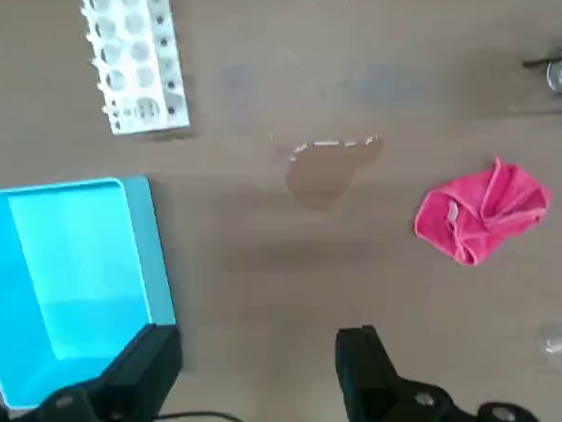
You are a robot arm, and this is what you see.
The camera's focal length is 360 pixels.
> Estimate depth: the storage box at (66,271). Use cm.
58.2 cm.
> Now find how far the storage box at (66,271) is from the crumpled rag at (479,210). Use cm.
64.6 cm.
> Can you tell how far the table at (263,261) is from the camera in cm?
57.0 cm.
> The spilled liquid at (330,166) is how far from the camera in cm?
53.3 cm.
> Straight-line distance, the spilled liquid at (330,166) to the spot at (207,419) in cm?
49.6 cm.
